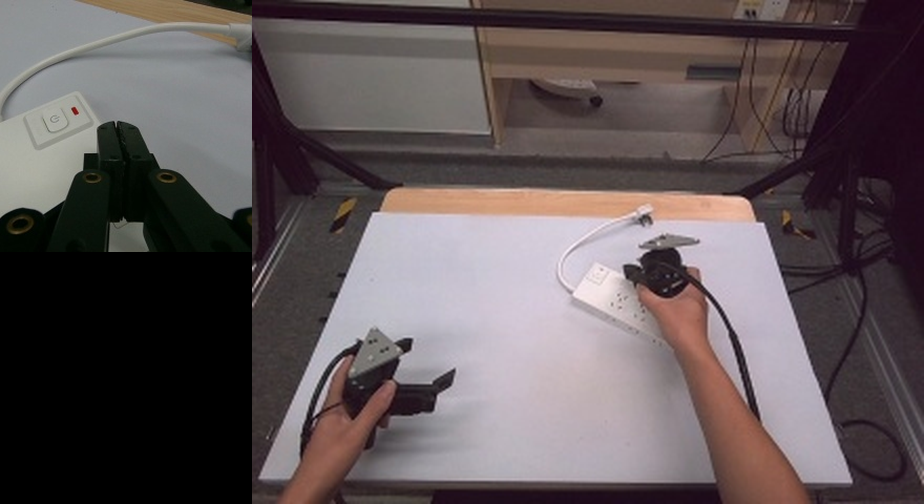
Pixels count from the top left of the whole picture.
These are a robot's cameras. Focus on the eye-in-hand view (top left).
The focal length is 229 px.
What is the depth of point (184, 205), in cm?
6.0
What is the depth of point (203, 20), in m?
0.270
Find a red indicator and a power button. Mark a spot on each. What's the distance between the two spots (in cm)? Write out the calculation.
Red indicator: pixel (74, 110), depth ≈ 14.6 cm
Power button: pixel (53, 123), depth ≈ 14.1 cm
Gap across the image ≈ 1.5 cm
Depth gap = 14.6 - 14.1 = 0.5 cm
Straight-line distance = √(gap across the image² + depth gap²) = √(1.5² + 0.5²) = 1.6 cm
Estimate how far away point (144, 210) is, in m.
0.079
